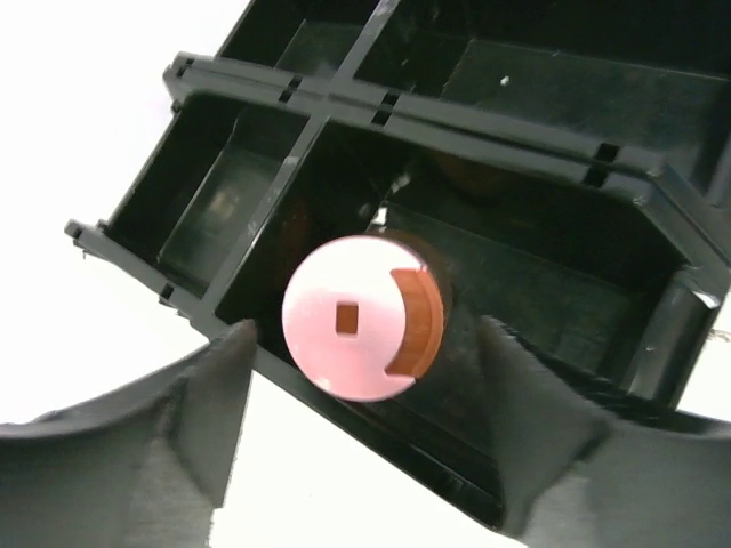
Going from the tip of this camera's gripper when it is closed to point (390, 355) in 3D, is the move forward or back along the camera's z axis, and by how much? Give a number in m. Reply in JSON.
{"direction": "back", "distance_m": 0.019}

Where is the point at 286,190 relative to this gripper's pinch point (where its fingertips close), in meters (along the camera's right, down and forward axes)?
(-0.036, -0.057, 0.049)

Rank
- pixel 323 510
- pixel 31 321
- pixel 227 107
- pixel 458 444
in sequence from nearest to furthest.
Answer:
pixel 458 444 < pixel 323 510 < pixel 227 107 < pixel 31 321

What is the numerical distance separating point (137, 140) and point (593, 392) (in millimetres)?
360

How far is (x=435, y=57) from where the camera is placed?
0.256 meters

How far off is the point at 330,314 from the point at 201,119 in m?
0.254

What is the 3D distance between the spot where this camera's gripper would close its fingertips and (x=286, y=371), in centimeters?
4.0

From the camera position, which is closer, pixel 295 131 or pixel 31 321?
pixel 295 131

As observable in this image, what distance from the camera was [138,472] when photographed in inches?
2.91

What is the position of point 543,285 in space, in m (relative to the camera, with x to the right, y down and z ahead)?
(0.084, 0.005, 0.221)

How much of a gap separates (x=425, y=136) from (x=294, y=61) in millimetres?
222

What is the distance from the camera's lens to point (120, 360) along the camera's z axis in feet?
1.037

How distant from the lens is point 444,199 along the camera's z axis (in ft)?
0.725

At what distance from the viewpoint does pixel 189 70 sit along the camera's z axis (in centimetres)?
26.3

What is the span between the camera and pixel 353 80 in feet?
0.672

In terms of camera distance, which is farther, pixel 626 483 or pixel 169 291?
pixel 169 291

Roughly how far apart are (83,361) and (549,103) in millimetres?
362

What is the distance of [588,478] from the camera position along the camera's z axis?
0.075m

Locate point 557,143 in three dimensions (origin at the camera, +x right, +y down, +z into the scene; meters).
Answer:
(0.066, -0.047, 0.158)

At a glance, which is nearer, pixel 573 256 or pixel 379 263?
pixel 379 263

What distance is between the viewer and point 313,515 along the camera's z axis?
0.747ft

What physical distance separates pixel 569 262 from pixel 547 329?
34 millimetres

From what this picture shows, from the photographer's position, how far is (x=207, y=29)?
37.1 centimetres

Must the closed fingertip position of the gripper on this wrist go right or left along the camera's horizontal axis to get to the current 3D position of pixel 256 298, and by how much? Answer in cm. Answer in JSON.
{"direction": "left", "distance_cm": 5.2}

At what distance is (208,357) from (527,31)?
0.256 meters

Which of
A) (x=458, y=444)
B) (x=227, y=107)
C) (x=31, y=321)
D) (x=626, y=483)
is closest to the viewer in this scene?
(x=626, y=483)

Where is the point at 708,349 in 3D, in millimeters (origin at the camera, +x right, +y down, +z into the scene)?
(143, 32, 188)
